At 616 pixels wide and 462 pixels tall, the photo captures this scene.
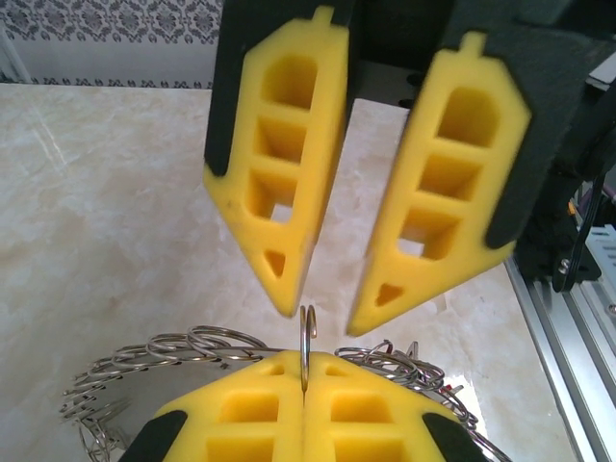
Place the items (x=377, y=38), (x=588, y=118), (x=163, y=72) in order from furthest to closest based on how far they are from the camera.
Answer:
(x=163, y=72) → (x=588, y=118) → (x=377, y=38)

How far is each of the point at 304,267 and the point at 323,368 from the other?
23mm

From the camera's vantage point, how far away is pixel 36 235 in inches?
15.11

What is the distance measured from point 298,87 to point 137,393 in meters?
0.125

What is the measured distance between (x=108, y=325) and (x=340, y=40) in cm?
32.0

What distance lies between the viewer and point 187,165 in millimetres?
461

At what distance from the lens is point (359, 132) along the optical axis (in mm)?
509

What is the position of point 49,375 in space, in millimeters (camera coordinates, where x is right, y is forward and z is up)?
(-194, 289, -109)

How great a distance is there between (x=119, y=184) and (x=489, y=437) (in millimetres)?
434

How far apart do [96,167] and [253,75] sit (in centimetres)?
45.2

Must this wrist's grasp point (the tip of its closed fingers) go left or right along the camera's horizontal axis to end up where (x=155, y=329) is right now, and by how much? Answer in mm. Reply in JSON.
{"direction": "left", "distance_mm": 123}

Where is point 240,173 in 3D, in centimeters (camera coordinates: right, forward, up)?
(-1.3, 8.1, 1.3)

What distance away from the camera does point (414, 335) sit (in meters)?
0.313

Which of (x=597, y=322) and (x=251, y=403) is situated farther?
(x=597, y=322)

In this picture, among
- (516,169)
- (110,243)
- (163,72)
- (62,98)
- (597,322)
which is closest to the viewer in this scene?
(516,169)

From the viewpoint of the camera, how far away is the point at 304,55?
0.074 metres

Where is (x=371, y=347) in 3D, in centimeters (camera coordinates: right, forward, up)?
(5.6, 30.6, -9.2)

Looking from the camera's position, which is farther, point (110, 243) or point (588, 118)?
point (110, 243)

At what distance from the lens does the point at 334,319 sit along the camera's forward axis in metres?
0.323

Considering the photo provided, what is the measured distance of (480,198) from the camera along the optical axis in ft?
0.239

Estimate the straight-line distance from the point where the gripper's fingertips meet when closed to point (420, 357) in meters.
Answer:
0.235

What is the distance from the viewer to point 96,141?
0.492 m

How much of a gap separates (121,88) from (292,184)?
2.025ft

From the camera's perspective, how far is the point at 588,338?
1.022 feet

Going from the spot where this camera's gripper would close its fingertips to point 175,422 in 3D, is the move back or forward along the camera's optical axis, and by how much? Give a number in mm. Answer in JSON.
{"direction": "back", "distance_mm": 33}

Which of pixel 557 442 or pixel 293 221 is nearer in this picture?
pixel 293 221

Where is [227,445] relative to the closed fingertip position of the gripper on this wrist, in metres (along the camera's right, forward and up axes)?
(-0.013, -0.034, 0.001)
